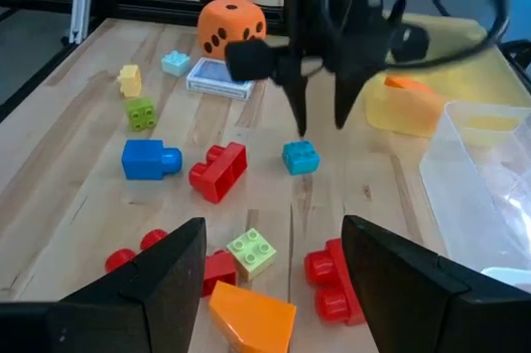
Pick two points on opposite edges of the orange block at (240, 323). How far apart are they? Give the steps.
Real span ≈ 5.8 cm
Edges: (212, 318), (291, 334)
Span in pixels = √((291 − 212)² + (334 − 318)²) = 81 px
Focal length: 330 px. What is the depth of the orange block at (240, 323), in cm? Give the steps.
Distance = focal length × real span / span in pixels = 330 × 5.8 / 81 = 23.6 cm
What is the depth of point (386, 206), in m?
0.35
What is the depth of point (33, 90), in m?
0.45
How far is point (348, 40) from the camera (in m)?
0.24
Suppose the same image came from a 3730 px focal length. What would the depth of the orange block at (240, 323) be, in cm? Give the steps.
Distance = focal length × real span / span in pixels = 3730 × 5.8 / 81 = 267.1 cm
